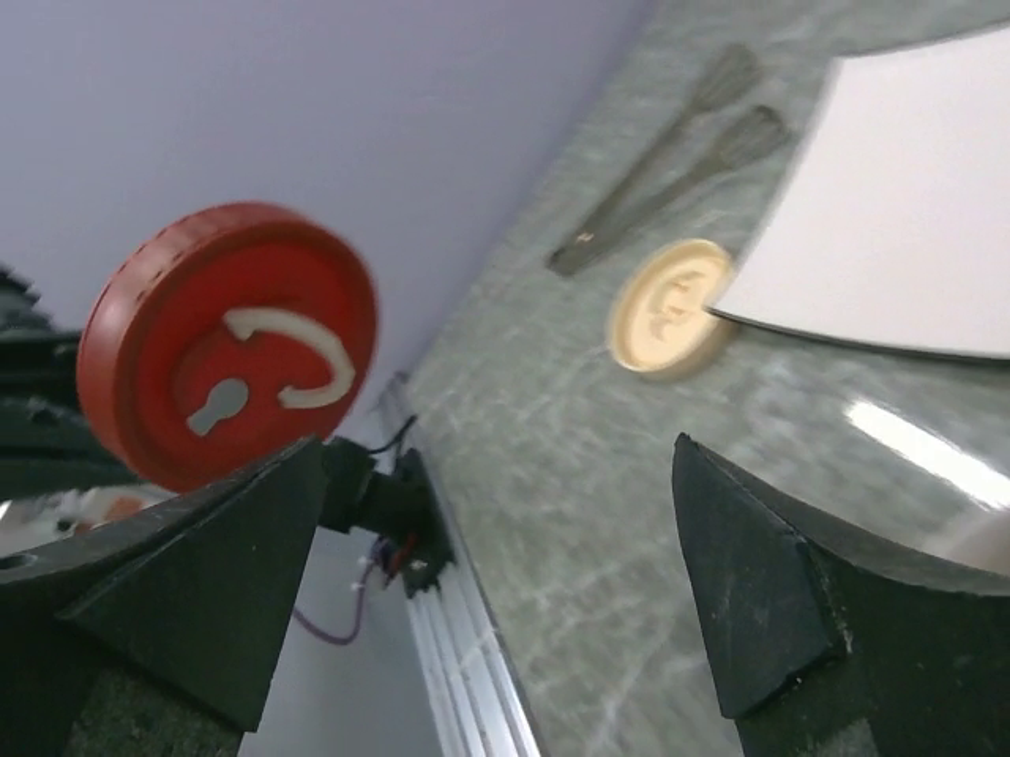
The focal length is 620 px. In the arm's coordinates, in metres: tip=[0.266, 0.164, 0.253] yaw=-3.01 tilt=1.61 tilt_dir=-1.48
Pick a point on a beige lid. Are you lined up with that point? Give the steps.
Beige lid: at (671, 305)
Going straight down, the gripper lands at: (938, 672)
Gap right in the picture ~ -0.074 m
Gap up in the picture ~ 0.295 m
Picture right, in the arm's axes = (cos(yaw), sin(yaw)) = (cos(-3.01), sin(-3.01)) = (-0.991, -0.131)
Picture up, in the arm's axes = (-sin(yaw), cos(yaw)) = (0.131, -0.991)
Move = gap right * picture right + gap up * picture up = -0.074 * (-0.991, -0.131) + 0.295 * (0.131, -0.991) = (0.112, -0.283) m
Target = tip + move = (0.266, 0.164) + (0.112, -0.283) = (0.378, -0.119) m
Length of the move = sqrt(0.112**2 + (-0.283)**2) = 0.304 m
Lined up (within 0.02 m)? 0.304 >= 0.02, so no
